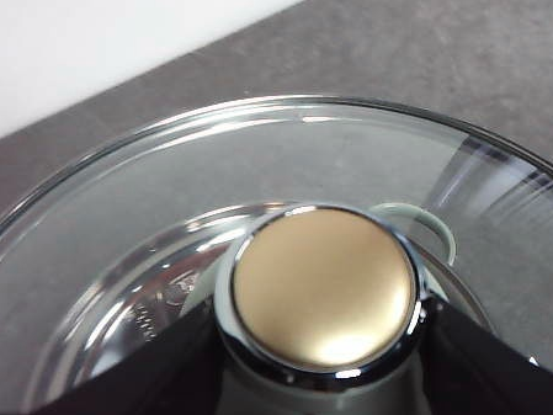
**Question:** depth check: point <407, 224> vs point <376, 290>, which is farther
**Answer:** point <407, 224>

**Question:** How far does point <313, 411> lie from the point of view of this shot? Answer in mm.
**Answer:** 104 mm

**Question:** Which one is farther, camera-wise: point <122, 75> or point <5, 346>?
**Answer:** point <122, 75>

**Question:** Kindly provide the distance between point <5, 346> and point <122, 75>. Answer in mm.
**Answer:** 560 mm

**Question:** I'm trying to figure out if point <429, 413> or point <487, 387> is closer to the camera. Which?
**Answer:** point <487, 387>

